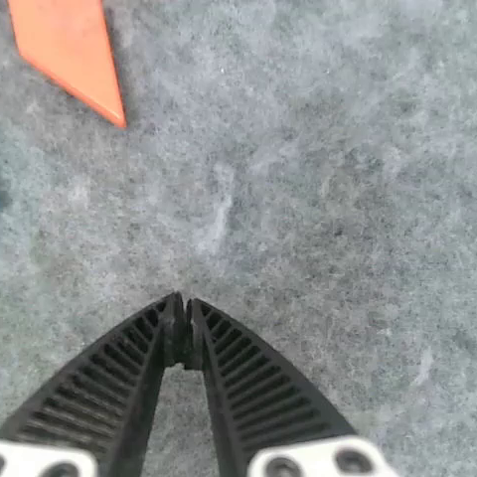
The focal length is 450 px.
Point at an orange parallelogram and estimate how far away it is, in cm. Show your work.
Pixel: (63, 40)
Edge pixels: (38, 69), (111, 54)
Apparent size = √((111 − 38)² + (69 − 54)²) = 75 px
Actual size ≈ 2.1 cm
Depth = focal length × actual size / apparent size = 450 × 2.1 / 75 = 12.6 cm
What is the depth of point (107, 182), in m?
0.136
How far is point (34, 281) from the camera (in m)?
0.128
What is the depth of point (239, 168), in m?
0.147
